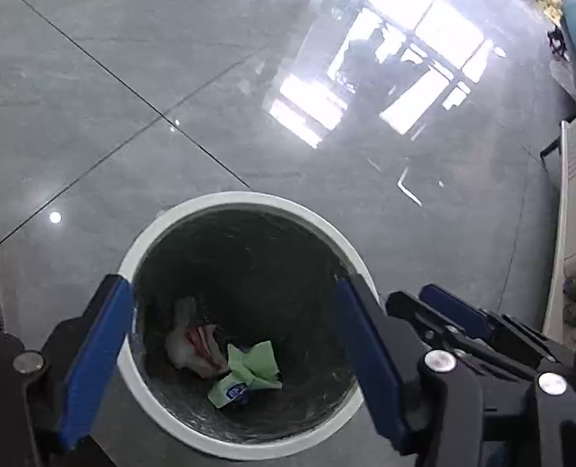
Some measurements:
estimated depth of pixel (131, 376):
0.293 m
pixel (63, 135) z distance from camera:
0.629 m
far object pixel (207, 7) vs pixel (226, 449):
Pixel (207, 7)
